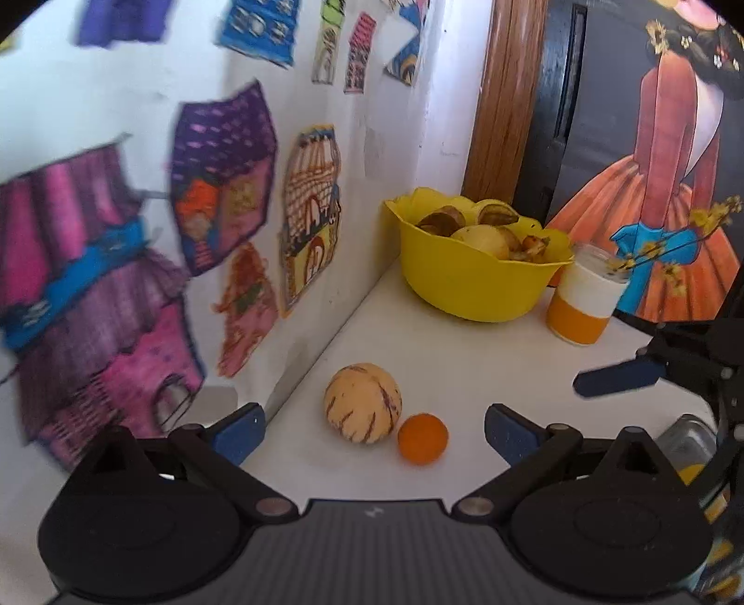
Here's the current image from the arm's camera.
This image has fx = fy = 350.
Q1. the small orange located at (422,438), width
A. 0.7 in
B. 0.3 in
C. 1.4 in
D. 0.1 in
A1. C

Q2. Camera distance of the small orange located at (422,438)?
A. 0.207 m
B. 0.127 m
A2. A

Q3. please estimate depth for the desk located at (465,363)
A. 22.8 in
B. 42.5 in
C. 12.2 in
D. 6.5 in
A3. C

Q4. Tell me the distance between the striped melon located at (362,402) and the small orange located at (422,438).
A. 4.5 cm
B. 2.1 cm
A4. A

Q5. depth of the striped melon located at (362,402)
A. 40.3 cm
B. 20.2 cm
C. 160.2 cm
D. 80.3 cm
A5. B

